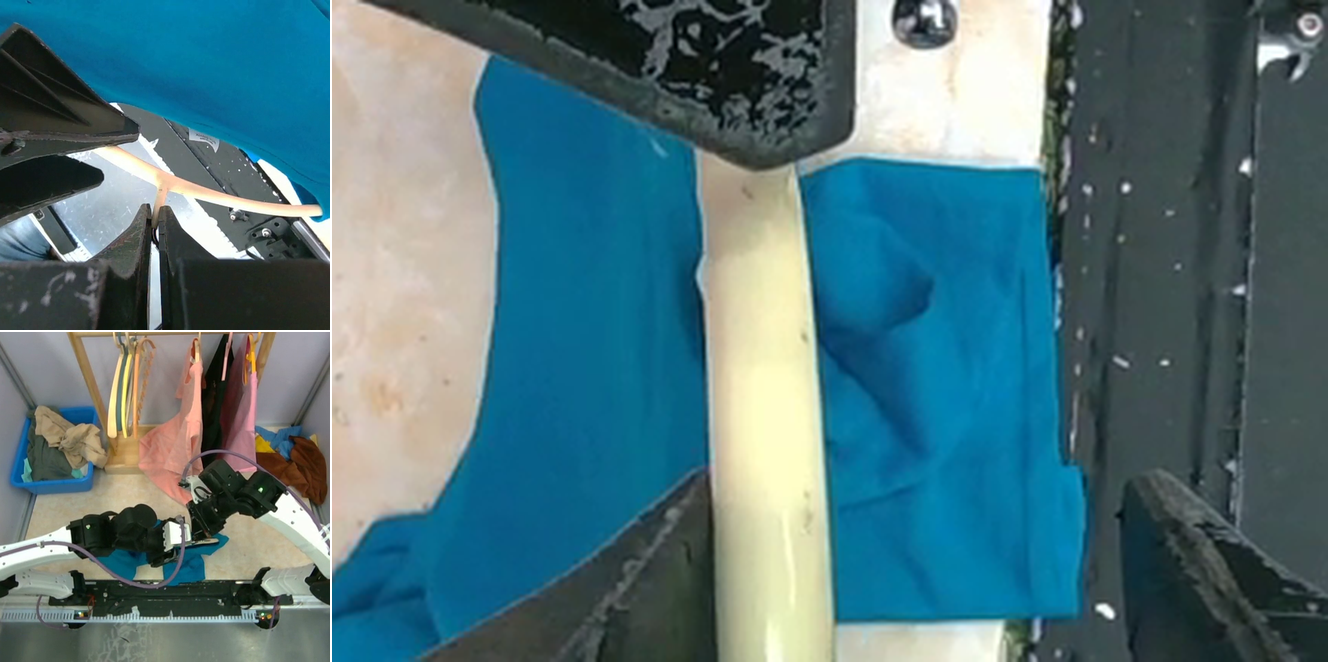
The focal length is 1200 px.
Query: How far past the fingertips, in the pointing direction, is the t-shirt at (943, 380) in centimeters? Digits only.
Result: 14.8
